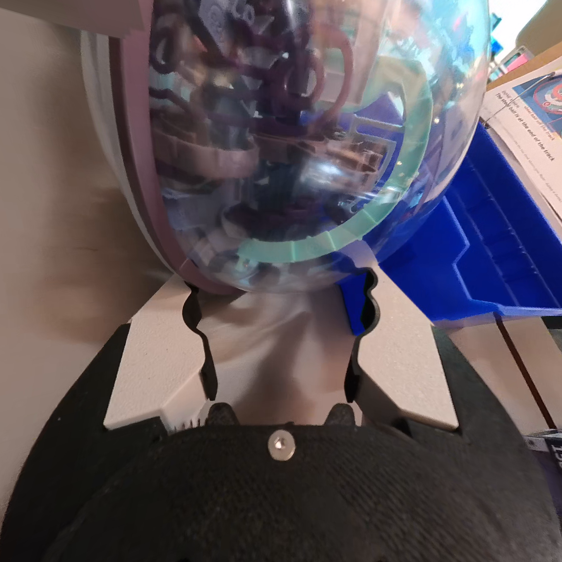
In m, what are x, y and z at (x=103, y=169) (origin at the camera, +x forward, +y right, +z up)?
(0.152, -0.114, 0.072)

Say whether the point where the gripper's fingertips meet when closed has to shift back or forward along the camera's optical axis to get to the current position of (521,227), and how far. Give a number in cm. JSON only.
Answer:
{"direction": "forward", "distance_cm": 9.7}

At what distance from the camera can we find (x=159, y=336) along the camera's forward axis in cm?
8.0

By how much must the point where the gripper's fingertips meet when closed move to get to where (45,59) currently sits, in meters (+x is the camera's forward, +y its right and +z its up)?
(0.011, -0.164, 0.139)

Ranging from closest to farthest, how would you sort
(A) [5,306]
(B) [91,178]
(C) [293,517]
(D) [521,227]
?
(C) [293,517] < (A) [5,306] < (B) [91,178] < (D) [521,227]

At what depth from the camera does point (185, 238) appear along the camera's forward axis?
7.9 cm

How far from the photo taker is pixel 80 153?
149 mm

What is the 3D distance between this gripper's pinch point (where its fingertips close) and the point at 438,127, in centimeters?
9.9

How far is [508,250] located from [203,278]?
0.32 meters

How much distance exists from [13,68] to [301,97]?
0.22 metres

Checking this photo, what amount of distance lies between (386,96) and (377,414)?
0.290ft

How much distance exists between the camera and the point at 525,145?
266 millimetres

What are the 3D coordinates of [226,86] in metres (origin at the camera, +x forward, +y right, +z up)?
(0.057, -0.013, 0.047)

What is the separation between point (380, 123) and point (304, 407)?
6.01 inches

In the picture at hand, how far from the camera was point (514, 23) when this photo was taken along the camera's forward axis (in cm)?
338.2

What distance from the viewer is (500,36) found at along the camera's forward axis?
3454mm

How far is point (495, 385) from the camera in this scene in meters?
0.26

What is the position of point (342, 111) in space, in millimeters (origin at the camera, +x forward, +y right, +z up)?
(64, 16, 46)

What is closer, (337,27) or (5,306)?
(337,27)

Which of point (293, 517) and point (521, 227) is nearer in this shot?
point (293, 517)

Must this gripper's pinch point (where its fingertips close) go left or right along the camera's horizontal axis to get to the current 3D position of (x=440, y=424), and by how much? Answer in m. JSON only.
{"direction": "right", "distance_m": 0.039}

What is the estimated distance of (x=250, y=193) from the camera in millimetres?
71

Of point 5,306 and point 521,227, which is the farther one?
point 521,227

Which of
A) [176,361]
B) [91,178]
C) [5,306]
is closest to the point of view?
[176,361]

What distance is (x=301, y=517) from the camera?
0.04 meters

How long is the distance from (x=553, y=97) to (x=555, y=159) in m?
0.08

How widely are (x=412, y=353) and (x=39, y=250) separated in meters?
0.17
